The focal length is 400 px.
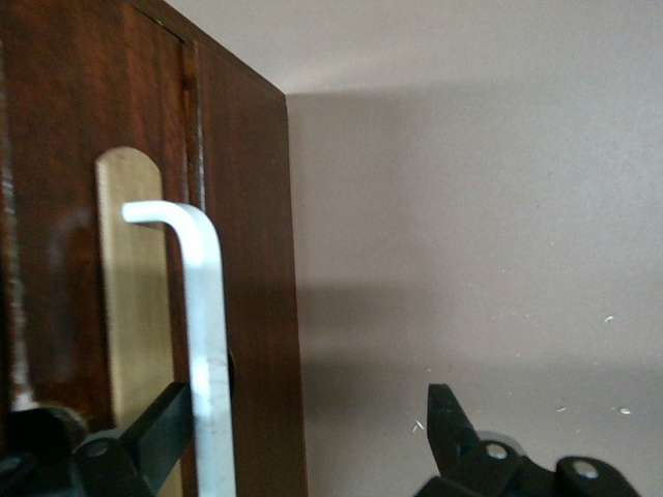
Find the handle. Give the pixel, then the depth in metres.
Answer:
(208,330), 0.132 metres

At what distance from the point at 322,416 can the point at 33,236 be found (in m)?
0.23

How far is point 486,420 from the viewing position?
0.837ft

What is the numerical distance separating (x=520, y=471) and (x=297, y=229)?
21.9cm

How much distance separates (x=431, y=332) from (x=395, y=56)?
184 mm

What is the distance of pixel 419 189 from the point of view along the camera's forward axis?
263 mm

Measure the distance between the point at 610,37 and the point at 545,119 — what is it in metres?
0.05

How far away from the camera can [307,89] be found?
0.936 feet

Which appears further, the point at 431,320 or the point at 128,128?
the point at 431,320

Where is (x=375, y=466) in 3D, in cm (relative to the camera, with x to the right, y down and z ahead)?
(2.9, 15.0, 28.1)

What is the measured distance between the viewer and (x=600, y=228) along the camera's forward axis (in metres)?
0.23

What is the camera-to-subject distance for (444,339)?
261mm

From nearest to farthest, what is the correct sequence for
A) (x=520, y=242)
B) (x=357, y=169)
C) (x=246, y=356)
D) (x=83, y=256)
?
1. (x=83, y=256)
2. (x=246, y=356)
3. (x=520, y=242)
4. (x=357, y=169)

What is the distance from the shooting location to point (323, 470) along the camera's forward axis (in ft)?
0.96

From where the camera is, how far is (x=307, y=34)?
0.28m

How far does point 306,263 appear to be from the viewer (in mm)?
291

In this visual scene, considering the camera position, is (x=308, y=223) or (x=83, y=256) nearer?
(x=83, y=256)

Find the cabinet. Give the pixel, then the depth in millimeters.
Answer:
[62,155], 125 millimeters

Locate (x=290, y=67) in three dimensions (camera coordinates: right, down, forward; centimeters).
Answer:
(-3.2, -13.4, 28.8)
